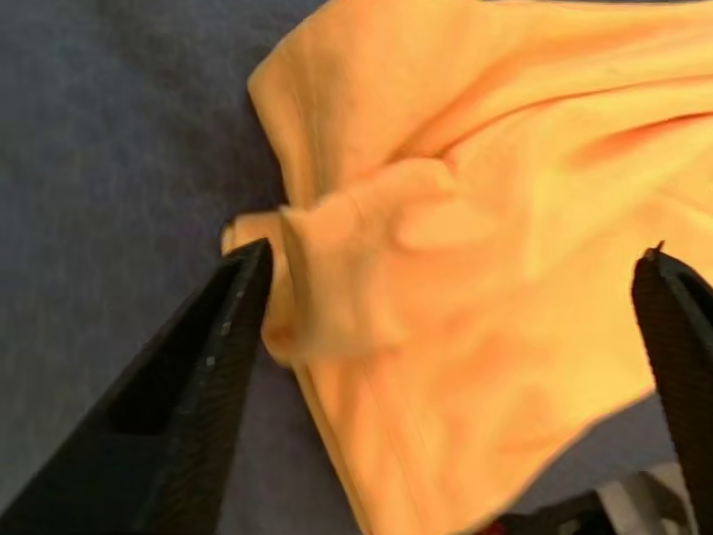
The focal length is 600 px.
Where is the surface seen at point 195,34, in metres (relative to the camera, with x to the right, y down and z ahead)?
(-0.040, -0.059, 0.155)

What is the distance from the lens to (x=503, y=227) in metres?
0.16

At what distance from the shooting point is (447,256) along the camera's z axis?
150 millimetres

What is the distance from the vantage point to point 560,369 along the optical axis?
185 millimetres

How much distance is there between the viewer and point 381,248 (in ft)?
0.46

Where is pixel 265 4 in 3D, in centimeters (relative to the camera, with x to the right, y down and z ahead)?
(-2.4, -7.1, 16.4)

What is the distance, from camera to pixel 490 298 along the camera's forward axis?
0.17 metres

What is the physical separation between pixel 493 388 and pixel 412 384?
2.7 centimetres

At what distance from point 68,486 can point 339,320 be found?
69mm

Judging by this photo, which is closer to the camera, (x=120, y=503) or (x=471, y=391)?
(x=120, y=503)

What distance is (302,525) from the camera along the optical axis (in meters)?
0.18

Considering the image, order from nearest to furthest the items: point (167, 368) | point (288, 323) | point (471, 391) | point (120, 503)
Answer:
point (120, 503) < point (167, 368) < point (288, 323) < point (471, 391)

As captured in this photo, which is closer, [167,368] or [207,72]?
[167,368]

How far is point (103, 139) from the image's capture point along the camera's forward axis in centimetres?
14.3

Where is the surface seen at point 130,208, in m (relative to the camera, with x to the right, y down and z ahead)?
(-0.053, -0.014, 0.144)

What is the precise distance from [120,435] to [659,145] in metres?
0.19

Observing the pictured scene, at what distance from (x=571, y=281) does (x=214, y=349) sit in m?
0.13

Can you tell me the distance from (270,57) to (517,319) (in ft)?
0.33

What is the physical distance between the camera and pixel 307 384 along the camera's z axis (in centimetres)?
16.2

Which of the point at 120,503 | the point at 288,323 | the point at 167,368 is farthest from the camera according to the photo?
the point at 288,323

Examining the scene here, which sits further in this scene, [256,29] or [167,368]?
[256,29]

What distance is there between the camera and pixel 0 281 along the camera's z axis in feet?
0.44

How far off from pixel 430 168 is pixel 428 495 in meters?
0.10
